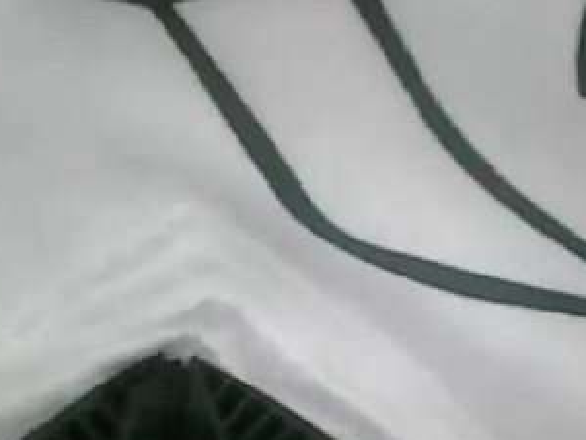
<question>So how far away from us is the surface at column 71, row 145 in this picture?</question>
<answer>About 114 millimeters.</answer>
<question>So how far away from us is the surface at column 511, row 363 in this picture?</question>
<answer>About 125 millimeters.</answer>
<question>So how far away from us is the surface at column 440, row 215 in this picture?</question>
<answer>About 120 millimeters.</answer>
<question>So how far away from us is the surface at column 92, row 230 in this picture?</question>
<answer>About 117 millimeters.</answer>
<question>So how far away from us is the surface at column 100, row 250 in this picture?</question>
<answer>About 117 millimeters.</answer>
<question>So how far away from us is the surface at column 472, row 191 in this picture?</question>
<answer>About 120 millimeters.</answer>
